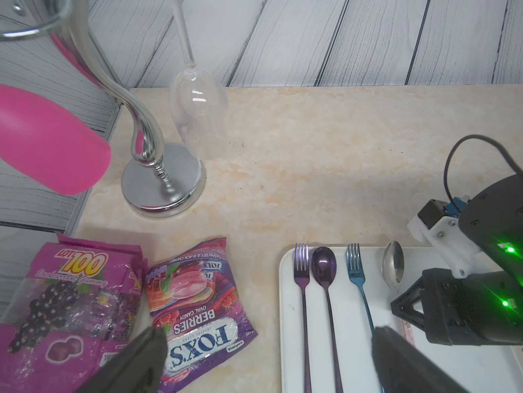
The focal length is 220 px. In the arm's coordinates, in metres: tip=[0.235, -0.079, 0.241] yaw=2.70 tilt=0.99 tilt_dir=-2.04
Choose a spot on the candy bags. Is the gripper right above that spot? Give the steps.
Candy bags: at (201, 307)
Spot straight below the gripper: (254, 338)
Gap right in the picture ~ -0.070 m
Gap up in the picture ~ 0.034 m
Picture right, in the arm's axes = (cos(yaw), sin(yaw)) = (cos(2.70), sin(2.70)) = (-0.904, 0.427)
Picture up, in the arm's axes = (-sin(yaw), cos(yaw)) = (-0.427, -0.904)
Move = gap right * picture right + gap up * picture up = -0.070 * (-0.904, 0.427) + 0.034 * (-0.427, -0.904) = (0.049, -0.061) m
New position = tip + move = (0.235, -0.079) + (0.049, -0.061) = (0.284, -0.140) m
Distance to move = sqrt(0.049**2 + (-0.061)**2) = 0.078 m
Lined up (within 0.02 m)? 0.078 >= 0.02, so no
